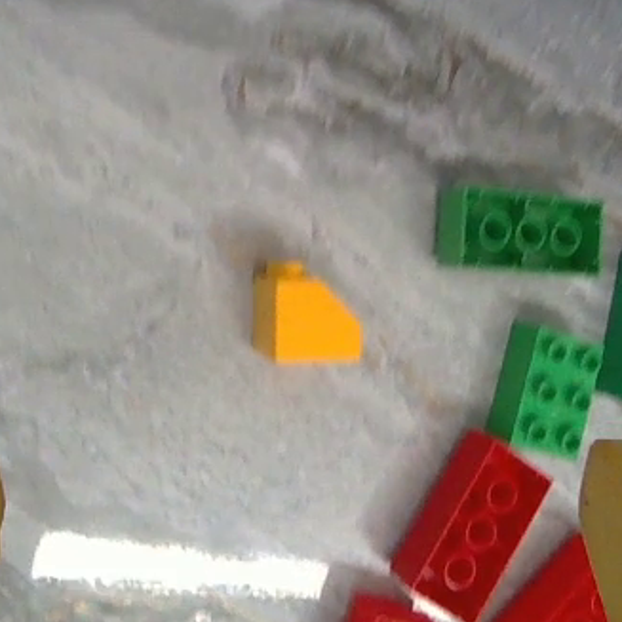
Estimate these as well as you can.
Suppose a haze effect is added that grows stronger toward the top of the picture; which of the red lego at x=455, y=550 or the yellow lego at x=299, y=322 looks hazier?
=> The yellow lego.
To centre the red lego at x=455, y=550 by trimming the frame, which side should I trim, left or right?
=> Left.
Compared with the spot now at the image centre, does the red lego at x=455, y=550 slip out of the picture later or earlier when the camera turns right?
=> Later.
To line the yellow lego at x=299, y=322 up horizontally with the green brick at x=544, y=385 in the image, which way should it slide, right or left?
=> Right.
In a horizontally flipped copy of this photo, is the green brick at x=544, y=385 to the right or left of the yellow lego at x=299, y=322?
=> Left.
